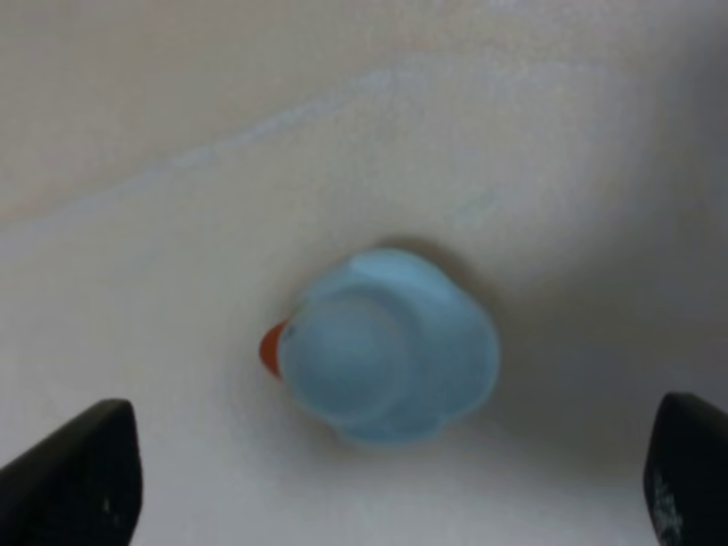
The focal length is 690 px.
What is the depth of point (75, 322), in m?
0.198
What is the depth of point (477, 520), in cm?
19.7
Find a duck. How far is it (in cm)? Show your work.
Position in the image: (388, 346)
Edges: (309, 284), (460, 415)
Size in the image = √((460 − 309)² + (415 − 284)²) = 200 px
Physical size ≈ 5.4 cm
Distance = focal length × physical size ÷ size in the image = 690 × 5.4 ÷ 200 = 18.6 cm
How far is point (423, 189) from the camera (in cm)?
19.6
